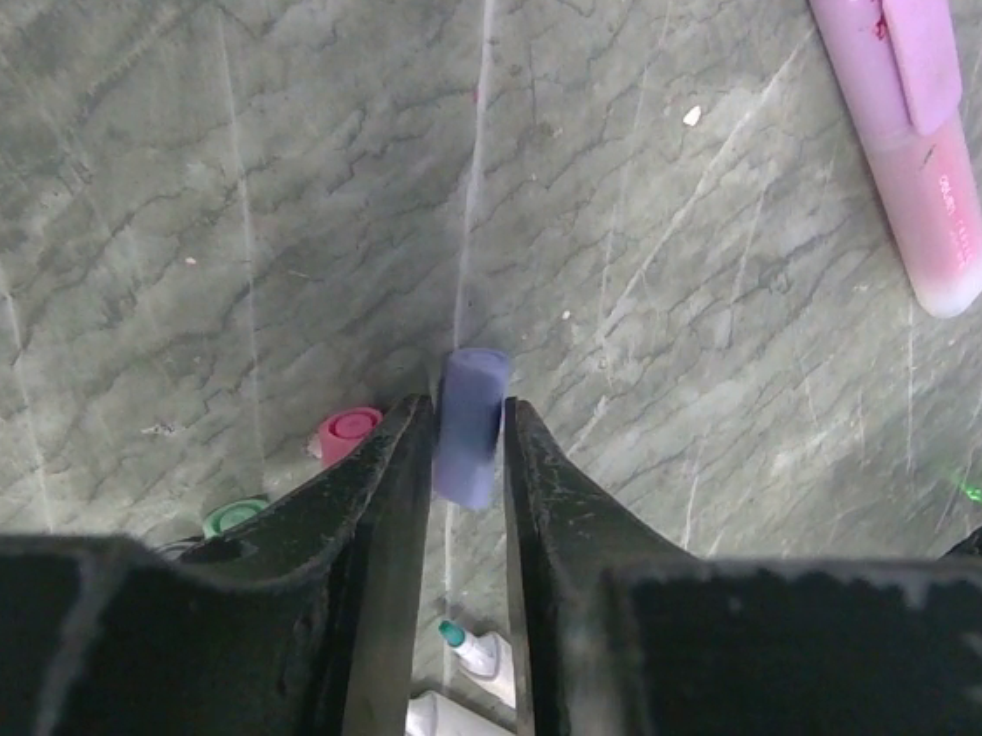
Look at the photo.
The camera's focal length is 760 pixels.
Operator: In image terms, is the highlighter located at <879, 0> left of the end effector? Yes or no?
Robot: no
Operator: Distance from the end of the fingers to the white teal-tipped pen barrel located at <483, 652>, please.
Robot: 7.6 cm
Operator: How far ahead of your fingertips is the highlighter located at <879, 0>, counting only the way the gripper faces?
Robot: 5.8 cm
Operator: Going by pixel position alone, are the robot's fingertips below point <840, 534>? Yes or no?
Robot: no
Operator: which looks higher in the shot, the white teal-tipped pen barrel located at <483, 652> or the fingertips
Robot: the fingertips
